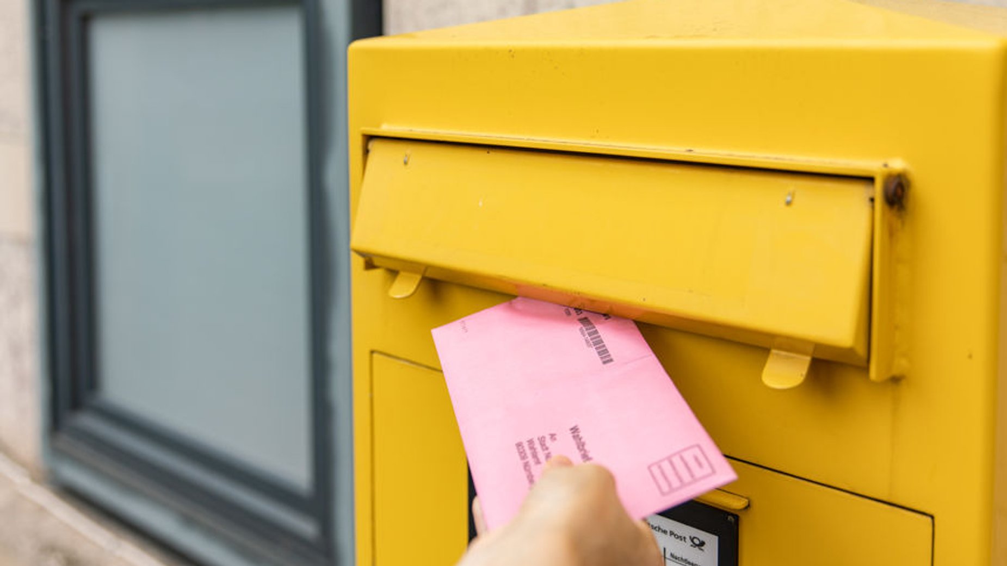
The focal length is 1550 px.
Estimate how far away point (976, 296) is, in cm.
68.6
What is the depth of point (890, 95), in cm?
69.5
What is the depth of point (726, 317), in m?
0.73
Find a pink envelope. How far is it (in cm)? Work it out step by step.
Location: (569, 406)
Edges: (433, 342), (734, 476)
Span in the image = sqrt((734 - 433)^2 + (476 - 342)^2) = 329 px
Physical span ≈ 16.3 cm
Distance = focal length * physical span / span in the image = 1550 * 16.3 / 329 = 76.8 cm
